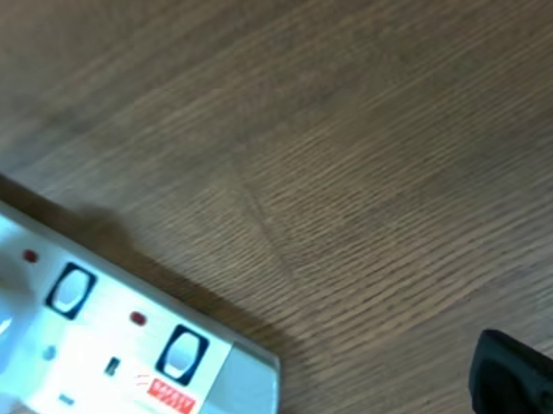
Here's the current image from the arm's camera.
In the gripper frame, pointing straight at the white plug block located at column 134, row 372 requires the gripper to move down.
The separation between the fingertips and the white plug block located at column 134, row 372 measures 127 millimeters.
